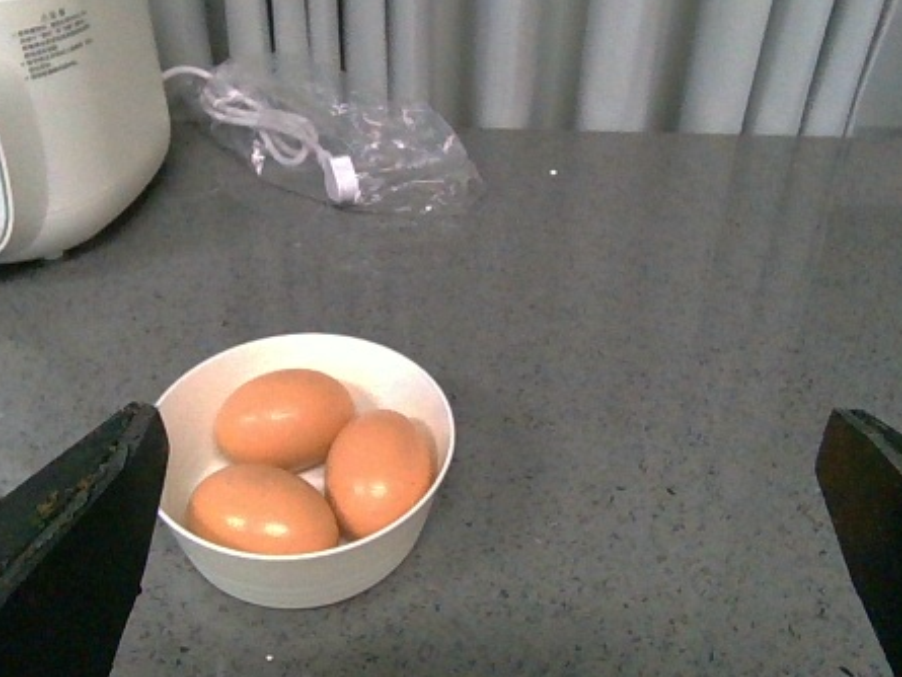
**Question:** Give the vertical distance between the gripper's pointing direction and the bowl at pixel 301,574 in the hand-mounted camera view.
A) down: 15.6 cm
B) up: 15.6 cm
**Answer:** A

**Question:** Give the horizontal offset in the image from the fingertips to the bowl at pixel 301,574.
A) right: 4.5 cm
B) left: 4.5 cm
**Answer:** B

**Question:** If we only count the gripper's forward direction, how far is the bowl at pixel 301,574 from the fingertips?
A) 3.1 cm
B) 6.8 cm
C) 10.0 cm
D) 4.6 cm
**Answer:** C

